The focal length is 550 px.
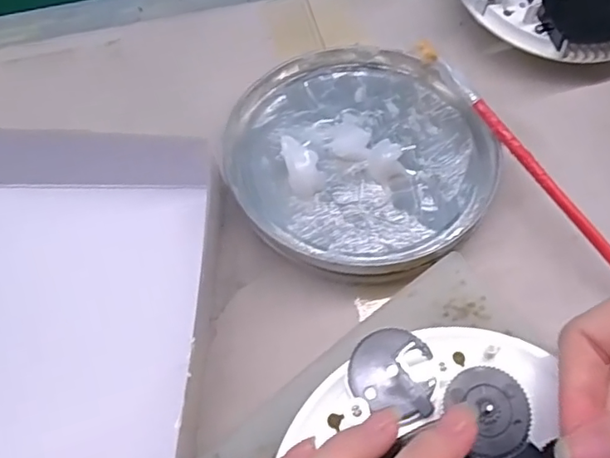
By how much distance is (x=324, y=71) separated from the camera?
29.8cm

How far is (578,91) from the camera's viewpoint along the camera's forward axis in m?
0.29

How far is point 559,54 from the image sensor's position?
0.896 ft

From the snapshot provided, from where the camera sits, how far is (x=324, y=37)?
314 mm

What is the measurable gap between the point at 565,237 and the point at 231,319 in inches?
6.23

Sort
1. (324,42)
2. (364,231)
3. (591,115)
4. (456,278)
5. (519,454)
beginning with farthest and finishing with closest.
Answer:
(324,42), (591,115), (364,231), (456,278), (519,454)

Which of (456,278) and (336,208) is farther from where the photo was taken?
(336,208)

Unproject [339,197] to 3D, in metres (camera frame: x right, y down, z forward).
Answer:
(0.016, -0.015, 0.258)

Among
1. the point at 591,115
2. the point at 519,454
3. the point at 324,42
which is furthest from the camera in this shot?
the point at 324,42

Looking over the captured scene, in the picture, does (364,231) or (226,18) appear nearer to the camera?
(364,231)

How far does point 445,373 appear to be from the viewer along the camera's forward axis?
0.18m

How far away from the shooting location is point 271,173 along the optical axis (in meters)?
0.27

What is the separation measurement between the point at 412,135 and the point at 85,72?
0.590 feet

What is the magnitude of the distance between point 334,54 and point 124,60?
117 mm

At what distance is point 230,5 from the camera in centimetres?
33.1

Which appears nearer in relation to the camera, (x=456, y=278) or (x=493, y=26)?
(x=456, y=278)

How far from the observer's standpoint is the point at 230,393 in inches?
9.30

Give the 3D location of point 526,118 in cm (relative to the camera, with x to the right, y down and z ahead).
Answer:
(12.0, -6.0, 28.4)

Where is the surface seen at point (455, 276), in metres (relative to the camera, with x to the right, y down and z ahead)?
(0.061, 0.019, 0.220)

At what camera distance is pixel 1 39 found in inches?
12.83

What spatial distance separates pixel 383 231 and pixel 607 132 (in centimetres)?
14.0

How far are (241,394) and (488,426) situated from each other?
4.15 inches

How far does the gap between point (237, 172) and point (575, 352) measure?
164mm
